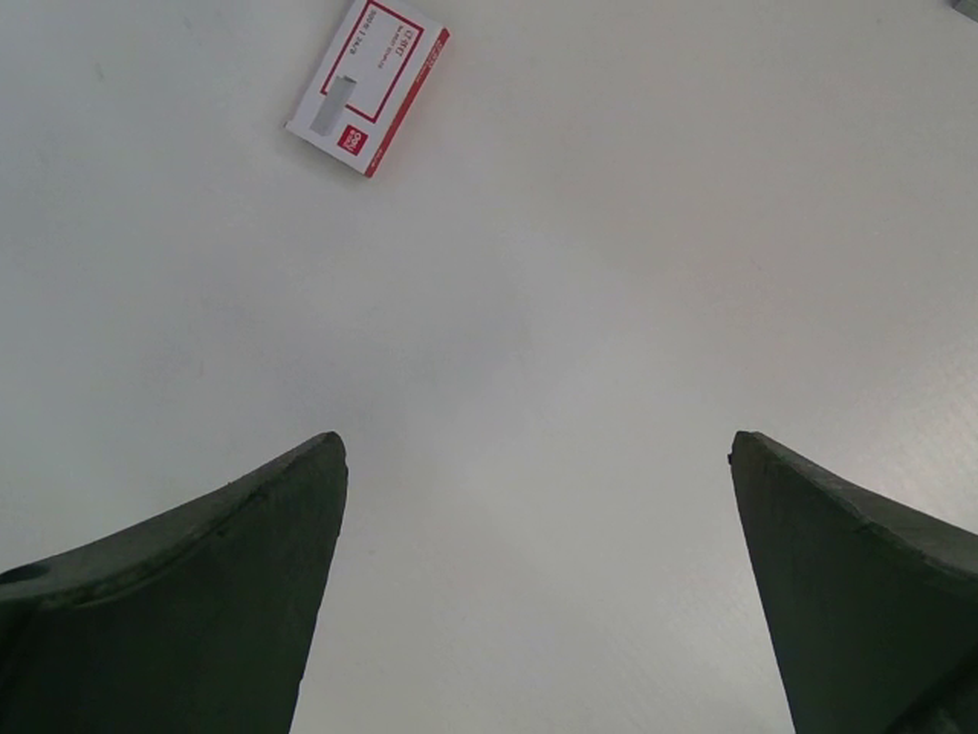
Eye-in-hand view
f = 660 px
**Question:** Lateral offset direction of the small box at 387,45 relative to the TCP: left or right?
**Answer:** left

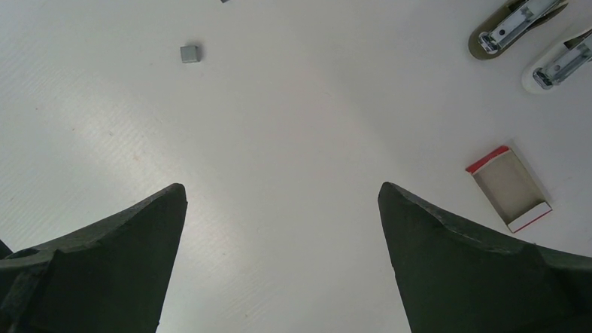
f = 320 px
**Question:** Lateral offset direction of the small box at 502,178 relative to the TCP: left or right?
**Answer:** right

